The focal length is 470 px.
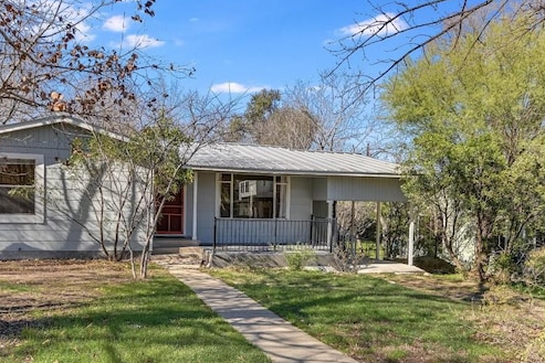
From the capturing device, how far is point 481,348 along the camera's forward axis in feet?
18.2

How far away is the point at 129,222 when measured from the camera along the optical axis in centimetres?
1138

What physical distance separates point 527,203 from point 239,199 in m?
7.79

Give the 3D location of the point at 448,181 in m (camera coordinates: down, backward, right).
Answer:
(0.01, -12.21, 4.41)

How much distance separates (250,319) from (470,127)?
10362 millimetres

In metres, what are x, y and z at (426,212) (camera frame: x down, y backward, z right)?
(0.94, -14.51, 4.60)

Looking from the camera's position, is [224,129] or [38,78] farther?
[224,129]

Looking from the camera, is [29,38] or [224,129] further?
[224,129]

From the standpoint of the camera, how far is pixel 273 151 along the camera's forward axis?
17.2 meters

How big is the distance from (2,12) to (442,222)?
38.8 ft

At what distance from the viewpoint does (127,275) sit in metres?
9.49

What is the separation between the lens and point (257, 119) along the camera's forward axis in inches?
1261

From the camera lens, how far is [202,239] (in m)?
14.1

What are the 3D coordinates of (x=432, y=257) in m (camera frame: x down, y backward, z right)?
(2.71, -17.03, 5.65)

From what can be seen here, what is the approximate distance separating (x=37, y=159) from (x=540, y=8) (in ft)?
35.1

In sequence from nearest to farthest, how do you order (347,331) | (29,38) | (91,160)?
(347,331), (29,38), (91,160)

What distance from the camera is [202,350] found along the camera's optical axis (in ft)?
15.5

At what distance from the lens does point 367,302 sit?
784cm

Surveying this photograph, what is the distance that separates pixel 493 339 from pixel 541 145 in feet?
29.1

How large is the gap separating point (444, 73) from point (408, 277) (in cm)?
667

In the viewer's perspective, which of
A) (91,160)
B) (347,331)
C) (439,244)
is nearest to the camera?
(347,331)

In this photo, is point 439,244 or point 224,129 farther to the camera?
point 439,244

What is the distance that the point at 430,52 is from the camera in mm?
15539
